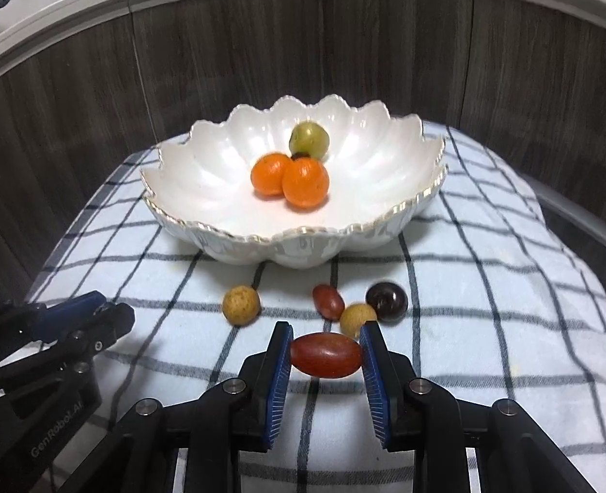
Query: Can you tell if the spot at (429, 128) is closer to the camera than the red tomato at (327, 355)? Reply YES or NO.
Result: NO
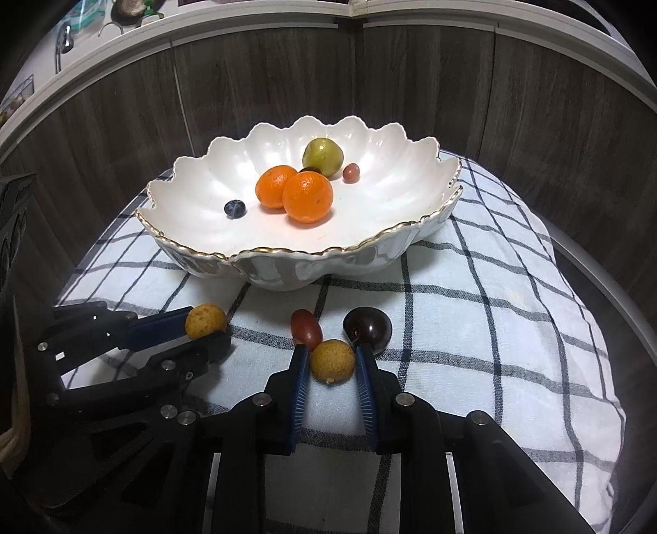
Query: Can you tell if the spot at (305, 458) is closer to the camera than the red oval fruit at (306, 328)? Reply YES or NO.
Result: YES
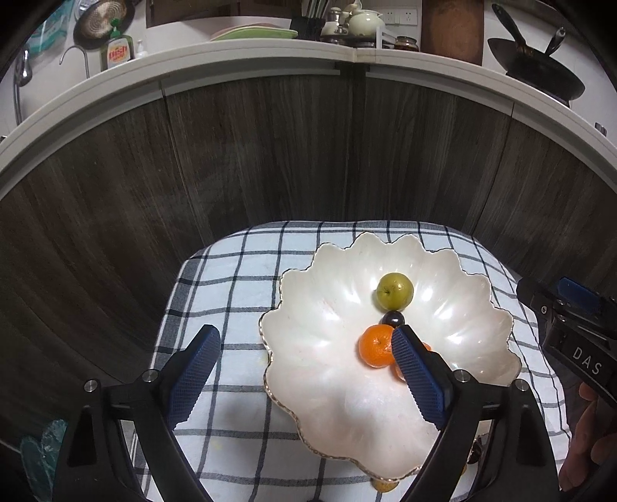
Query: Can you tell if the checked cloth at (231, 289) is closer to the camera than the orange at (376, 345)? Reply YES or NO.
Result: NO
